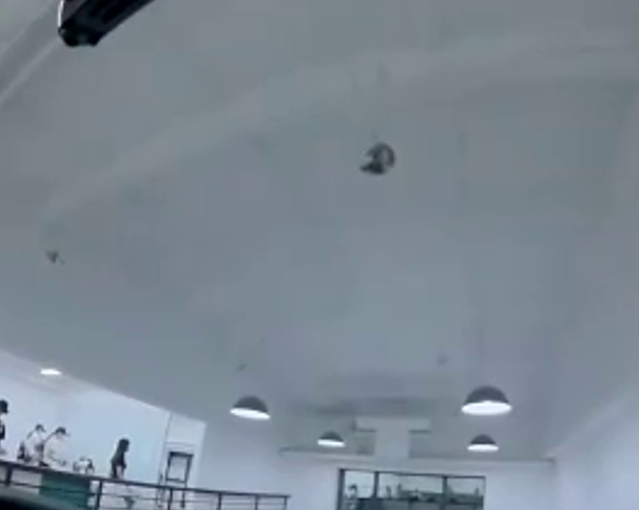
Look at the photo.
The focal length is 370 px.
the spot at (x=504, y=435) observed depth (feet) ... 17.8
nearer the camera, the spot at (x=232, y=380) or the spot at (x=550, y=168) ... spot at (x=550, y=168)
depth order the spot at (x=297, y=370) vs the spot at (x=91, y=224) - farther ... spot at (x=297, y=370)
